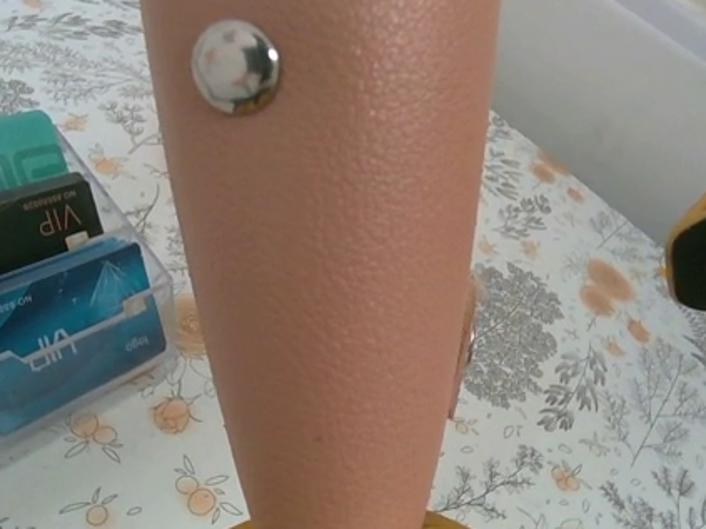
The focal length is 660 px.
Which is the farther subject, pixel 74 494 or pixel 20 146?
pixel 20 146

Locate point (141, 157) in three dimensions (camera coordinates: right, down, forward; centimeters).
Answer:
(-13.7, -6.9, 42.4)

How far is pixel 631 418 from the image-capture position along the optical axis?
0.434 m

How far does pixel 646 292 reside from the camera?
56.2 centimetres

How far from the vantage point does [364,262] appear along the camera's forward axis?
5.1 cm

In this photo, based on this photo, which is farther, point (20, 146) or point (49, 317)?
point (20, 146)

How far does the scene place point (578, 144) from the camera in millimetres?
747

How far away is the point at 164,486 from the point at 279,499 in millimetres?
240

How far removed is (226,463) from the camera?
293 mm

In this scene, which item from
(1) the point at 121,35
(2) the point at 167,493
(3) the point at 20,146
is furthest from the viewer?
(1) the point at 121,35

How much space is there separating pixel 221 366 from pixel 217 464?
252mm

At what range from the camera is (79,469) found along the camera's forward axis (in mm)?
263

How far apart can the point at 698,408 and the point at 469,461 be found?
8.75 inches

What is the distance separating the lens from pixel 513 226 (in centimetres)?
55.2

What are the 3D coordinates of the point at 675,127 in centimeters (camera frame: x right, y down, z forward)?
(32.6, -13.8, 68.4)

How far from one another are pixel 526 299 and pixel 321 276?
0.453m

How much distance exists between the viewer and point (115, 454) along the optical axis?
0.901 ft

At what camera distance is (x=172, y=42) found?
5.0cm

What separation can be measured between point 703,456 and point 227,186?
0.474 m

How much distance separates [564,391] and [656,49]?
1.387 ft

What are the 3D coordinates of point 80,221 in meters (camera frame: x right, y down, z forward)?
(-0.124, -0.020, 0.296)

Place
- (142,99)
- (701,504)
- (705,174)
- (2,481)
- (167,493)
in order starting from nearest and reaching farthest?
1. (2,481)
2. (167,493)
3. (701,504)
4. (142,99)
5. (705,174)

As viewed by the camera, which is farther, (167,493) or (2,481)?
(167,493)
